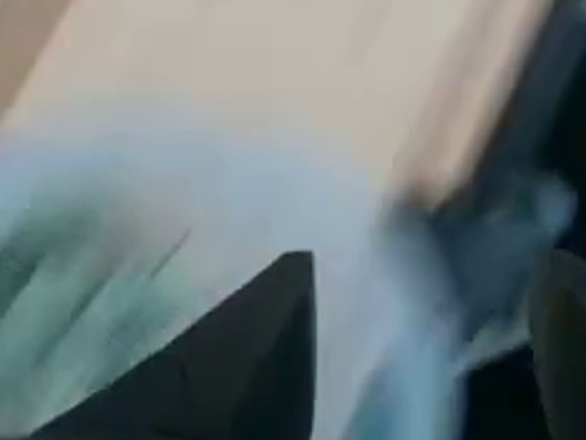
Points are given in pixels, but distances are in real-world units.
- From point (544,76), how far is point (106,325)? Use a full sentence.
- Measured in 3D, the distance from point (544,76) to point (106,325) is 0.161 m.
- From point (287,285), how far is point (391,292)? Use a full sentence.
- Measured in 3D, the distance from point (287,285) to point (391,292) is 0.157 m.
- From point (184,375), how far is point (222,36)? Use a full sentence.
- Measured in 3D, the distance from point (184,375) to point (222,36) is 0.151 m.
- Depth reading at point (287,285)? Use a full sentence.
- The estimated depth of point (287,285) from the camera is 0.094 m.
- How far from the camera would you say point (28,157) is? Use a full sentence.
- The range from the camera to point (28,157) is 0.193 m.
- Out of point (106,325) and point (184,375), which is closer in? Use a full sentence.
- Of point (106,325) and point (184,375), the shallower in depth is point (184,375).
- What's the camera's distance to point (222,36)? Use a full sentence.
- The image puts point (222,36) at a depth of 0.211 m.
